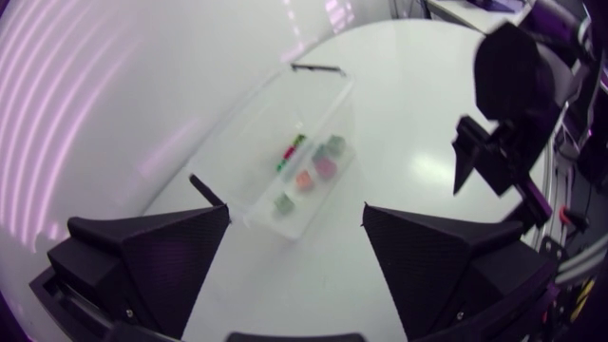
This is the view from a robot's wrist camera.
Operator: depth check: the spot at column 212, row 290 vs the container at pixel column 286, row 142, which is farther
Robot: the container at pixel column 286, row 142
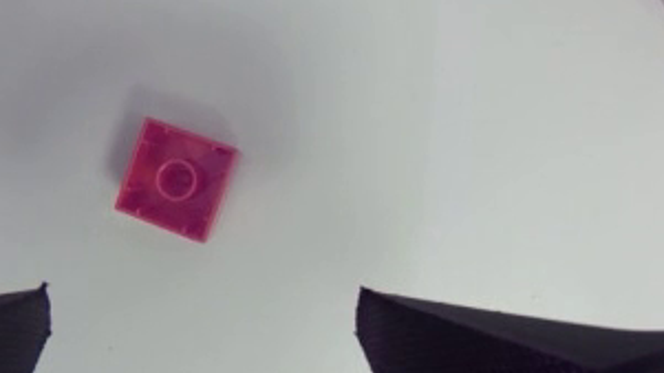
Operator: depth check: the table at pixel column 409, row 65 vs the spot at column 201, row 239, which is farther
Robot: the table at pixel column 409, row 65
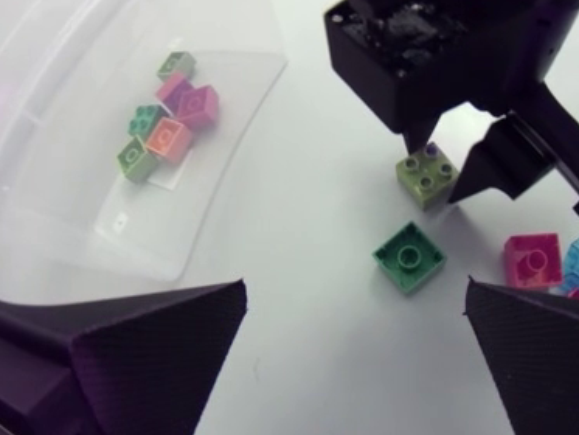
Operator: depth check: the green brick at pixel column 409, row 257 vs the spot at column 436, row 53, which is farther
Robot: the green brick at pixel column 409, row 257
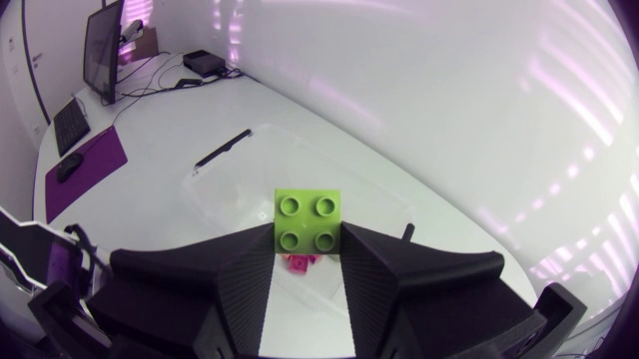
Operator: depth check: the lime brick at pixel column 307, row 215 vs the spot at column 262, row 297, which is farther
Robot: the lime brick at pixel column 307, row 215
